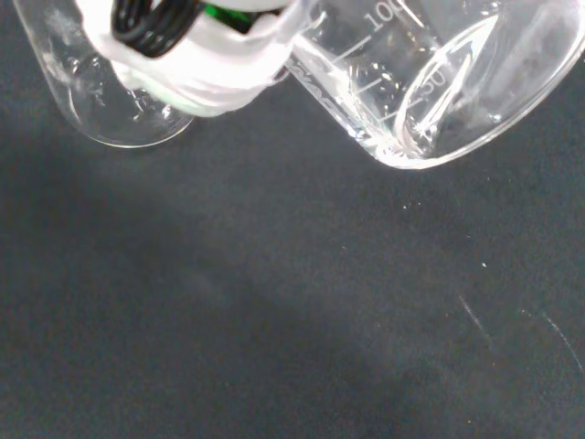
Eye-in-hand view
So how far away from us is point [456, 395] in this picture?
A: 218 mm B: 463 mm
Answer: A
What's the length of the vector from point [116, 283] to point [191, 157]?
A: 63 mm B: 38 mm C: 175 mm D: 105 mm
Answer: A
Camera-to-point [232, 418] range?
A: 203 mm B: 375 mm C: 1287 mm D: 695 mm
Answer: A
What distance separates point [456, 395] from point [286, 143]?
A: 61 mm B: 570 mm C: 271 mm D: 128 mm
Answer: D
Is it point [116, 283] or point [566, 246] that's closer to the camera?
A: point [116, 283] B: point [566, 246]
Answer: A
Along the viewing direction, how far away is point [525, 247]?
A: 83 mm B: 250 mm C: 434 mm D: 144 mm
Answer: B
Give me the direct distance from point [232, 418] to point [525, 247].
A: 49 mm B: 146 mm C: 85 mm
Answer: B
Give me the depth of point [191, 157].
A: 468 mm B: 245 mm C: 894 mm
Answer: B
